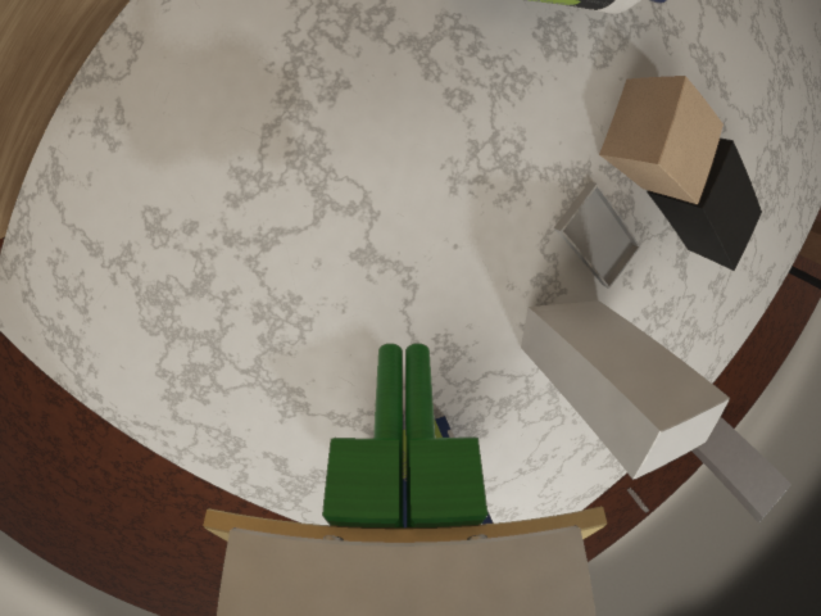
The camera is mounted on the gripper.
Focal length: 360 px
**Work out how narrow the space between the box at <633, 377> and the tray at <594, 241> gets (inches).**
0.6

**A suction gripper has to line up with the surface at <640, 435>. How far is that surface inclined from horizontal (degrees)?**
90

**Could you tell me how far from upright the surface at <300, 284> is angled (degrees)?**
90

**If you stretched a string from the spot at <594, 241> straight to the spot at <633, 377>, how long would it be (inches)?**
5.0

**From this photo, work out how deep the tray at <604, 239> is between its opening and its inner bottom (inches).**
0.3

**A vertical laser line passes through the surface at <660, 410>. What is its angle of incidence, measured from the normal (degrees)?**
90

